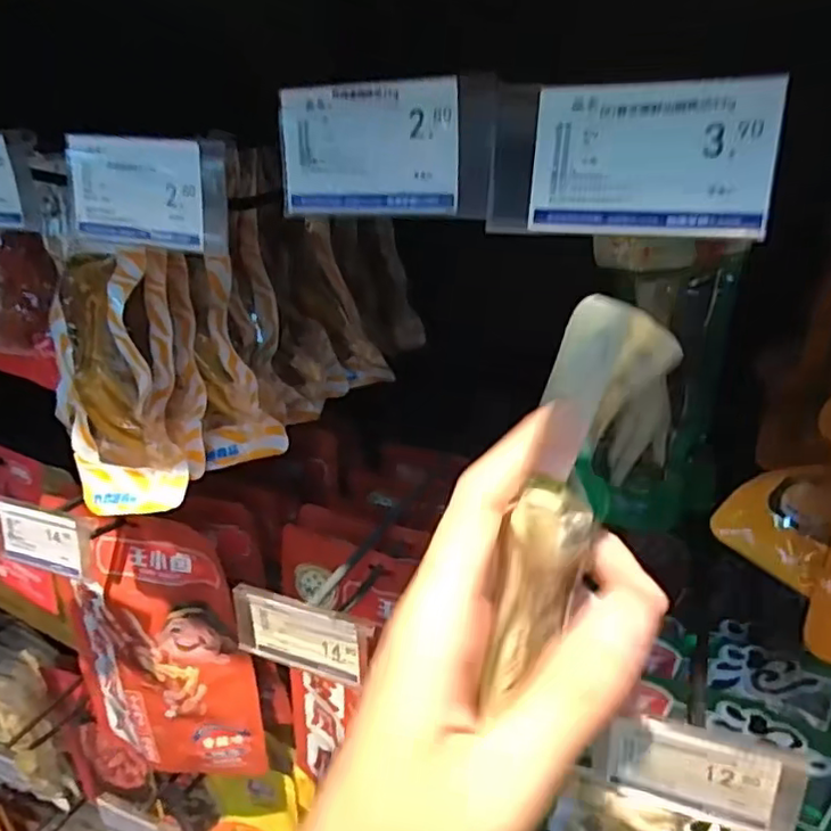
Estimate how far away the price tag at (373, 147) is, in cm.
23.1
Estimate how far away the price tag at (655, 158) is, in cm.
19.9
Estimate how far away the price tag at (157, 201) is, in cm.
27.9
